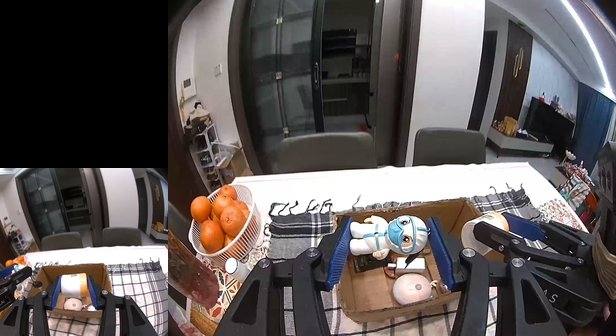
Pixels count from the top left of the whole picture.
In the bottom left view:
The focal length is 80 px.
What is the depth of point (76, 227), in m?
3.14
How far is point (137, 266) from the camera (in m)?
0.34
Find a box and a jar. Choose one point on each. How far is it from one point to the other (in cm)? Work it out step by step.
Box: at (106, 275), depth ≈ 21.8 cm
Jar: at (71, 285), depth ≈ 10.2 cm
Gap in the image plane ≈ 10.1 cm
Depth gap = 21.8 − 10.2 = 11.6 cm
Total distance = √(gap in the image plane² + depth gap²) = √(10.1² + 11.6²) = 15.4 cm
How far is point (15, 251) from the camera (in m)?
1.62
